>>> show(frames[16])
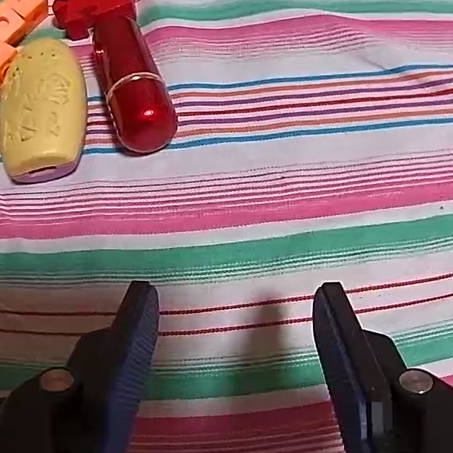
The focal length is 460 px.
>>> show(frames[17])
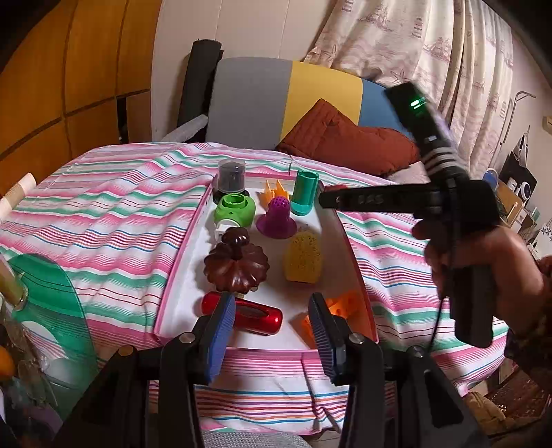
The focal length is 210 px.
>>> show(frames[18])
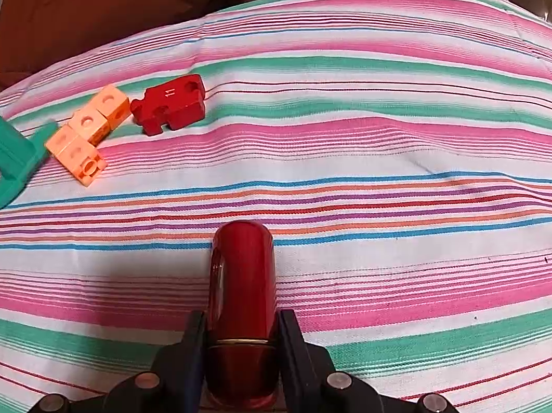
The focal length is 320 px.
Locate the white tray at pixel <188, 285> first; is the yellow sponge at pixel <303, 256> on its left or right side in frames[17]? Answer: Right
